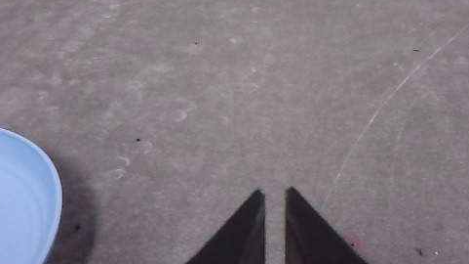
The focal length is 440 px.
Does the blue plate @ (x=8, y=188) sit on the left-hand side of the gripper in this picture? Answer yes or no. yes
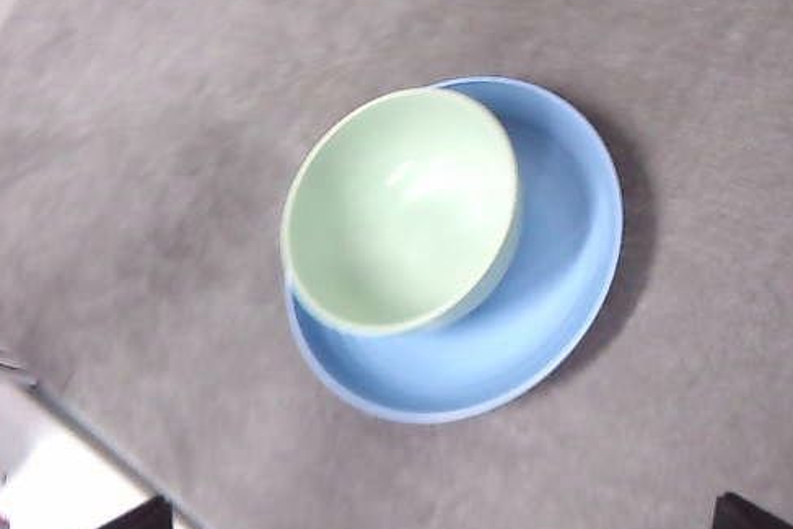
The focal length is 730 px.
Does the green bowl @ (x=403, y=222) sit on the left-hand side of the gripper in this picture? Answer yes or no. yes
